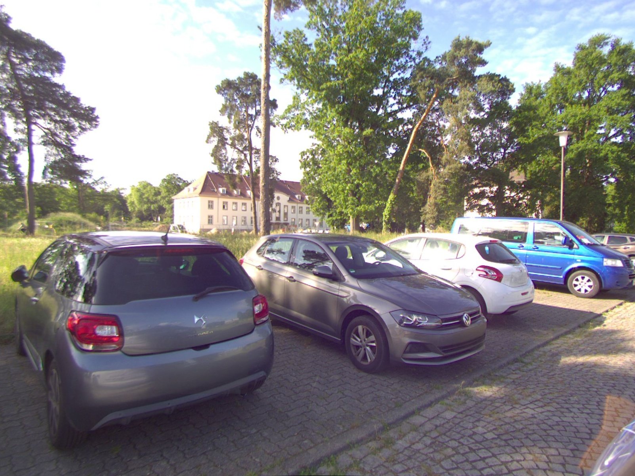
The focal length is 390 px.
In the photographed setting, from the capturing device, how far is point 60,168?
134 feet

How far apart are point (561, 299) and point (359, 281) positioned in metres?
7.04

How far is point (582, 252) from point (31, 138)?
147ft

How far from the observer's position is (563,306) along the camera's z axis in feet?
27.4

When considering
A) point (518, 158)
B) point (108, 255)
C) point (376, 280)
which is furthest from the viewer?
point (518, 158)

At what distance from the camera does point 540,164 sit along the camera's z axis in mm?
55369

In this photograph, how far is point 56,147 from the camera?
128 ft

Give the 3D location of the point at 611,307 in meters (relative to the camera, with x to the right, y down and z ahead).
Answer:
(6.25, 1.42, 8.37)

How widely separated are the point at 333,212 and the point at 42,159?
4291 cm

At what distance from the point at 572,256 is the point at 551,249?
1.63 ft

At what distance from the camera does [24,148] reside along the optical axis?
3577 centimetres

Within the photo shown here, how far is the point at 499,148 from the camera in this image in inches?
1876

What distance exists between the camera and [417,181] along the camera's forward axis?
40.0m

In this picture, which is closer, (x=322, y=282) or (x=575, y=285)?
(x=322, y=282)

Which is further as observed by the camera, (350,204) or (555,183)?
(555,183)

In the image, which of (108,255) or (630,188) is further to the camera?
(630,188)

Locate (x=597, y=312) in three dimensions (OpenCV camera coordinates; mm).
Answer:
(5494, 1407, 7740)

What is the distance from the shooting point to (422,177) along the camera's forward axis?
39876mm

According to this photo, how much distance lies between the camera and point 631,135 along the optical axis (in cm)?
4650

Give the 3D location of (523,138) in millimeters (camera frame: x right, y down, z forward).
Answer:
(30263, -14041, 57734)

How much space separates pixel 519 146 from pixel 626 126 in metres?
12.2

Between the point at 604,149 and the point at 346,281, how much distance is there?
2218 inches

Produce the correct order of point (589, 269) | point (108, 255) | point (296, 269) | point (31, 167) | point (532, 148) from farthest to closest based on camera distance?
point (532, 148), point (31, 167), point (589, 269), point (296, 269), point (108, 255)
